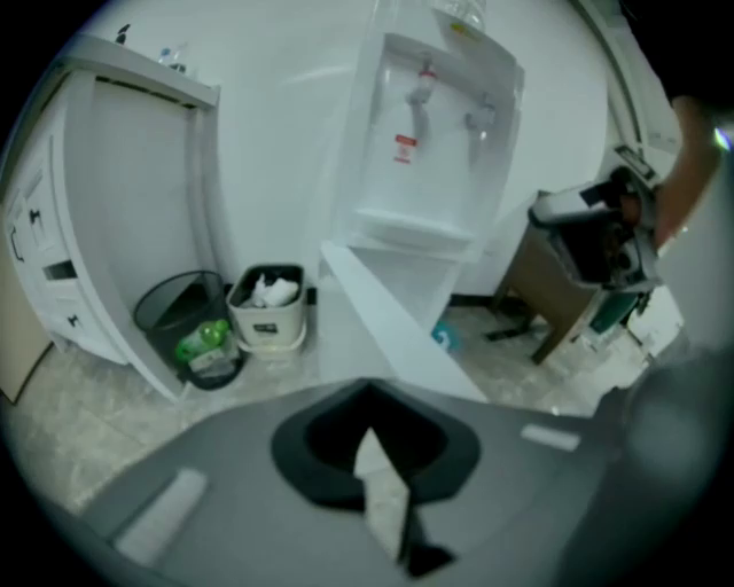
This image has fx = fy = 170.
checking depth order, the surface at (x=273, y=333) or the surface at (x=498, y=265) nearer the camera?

the surface at (x=273, y=333)

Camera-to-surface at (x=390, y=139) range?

21.3cm

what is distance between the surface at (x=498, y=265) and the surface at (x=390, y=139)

94.3cm

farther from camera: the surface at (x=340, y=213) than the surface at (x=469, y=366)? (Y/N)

N

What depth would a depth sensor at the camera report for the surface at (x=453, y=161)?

24.0cm

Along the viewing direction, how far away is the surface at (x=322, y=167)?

45.7cm

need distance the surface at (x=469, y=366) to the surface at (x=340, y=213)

72.3cm

